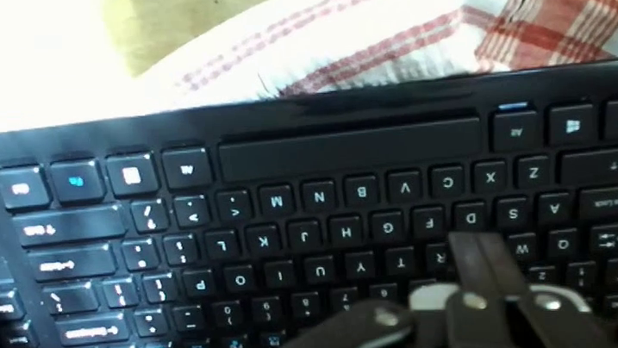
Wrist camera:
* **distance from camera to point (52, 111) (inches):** 11.6
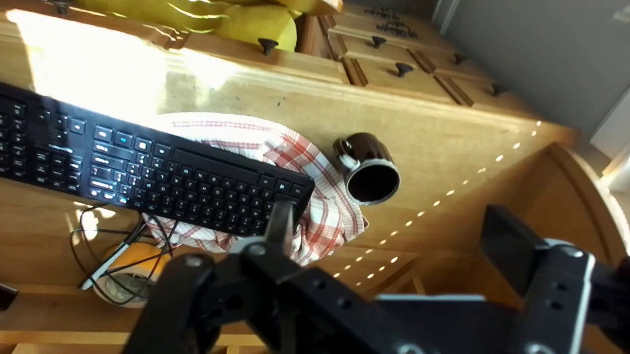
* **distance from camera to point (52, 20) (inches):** 16.8
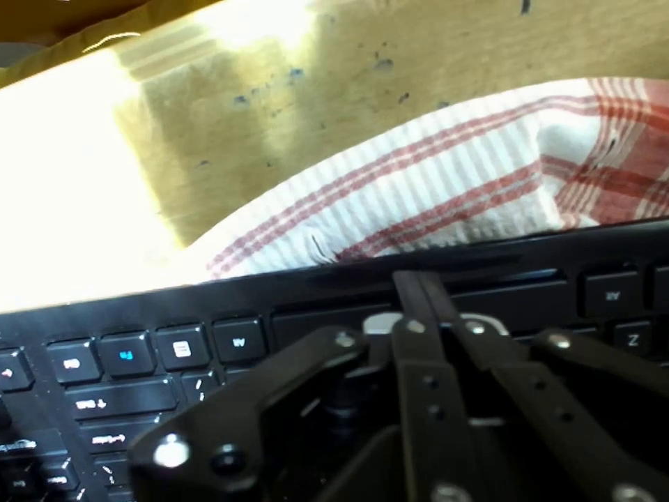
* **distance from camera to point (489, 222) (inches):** 7.4
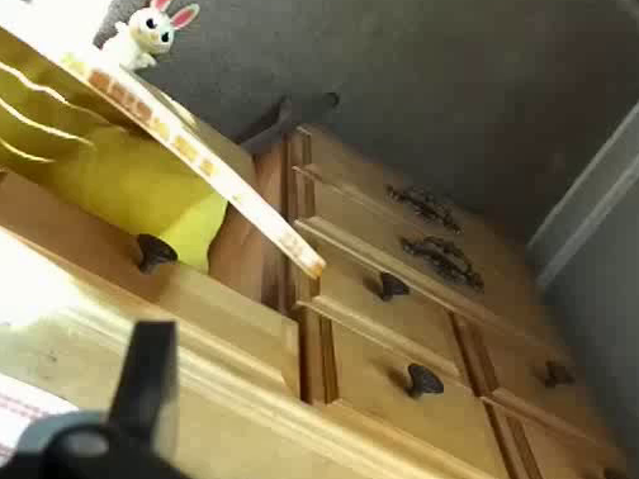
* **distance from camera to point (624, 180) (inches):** 47.8
